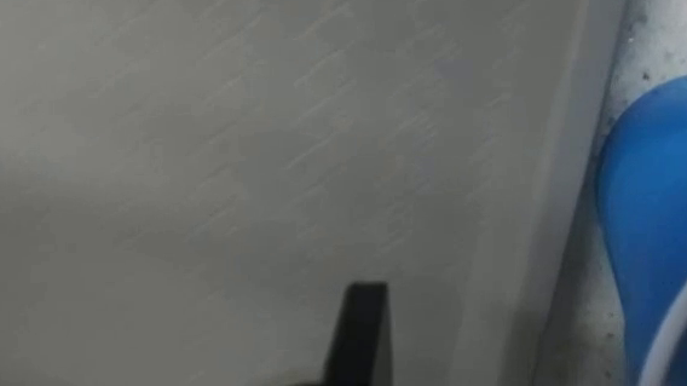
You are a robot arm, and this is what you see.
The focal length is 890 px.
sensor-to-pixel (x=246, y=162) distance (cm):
23
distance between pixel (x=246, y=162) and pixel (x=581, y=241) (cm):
9
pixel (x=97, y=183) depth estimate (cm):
23
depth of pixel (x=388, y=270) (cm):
23
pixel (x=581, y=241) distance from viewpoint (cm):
23
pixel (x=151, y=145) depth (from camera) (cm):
23
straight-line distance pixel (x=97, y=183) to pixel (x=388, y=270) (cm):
8
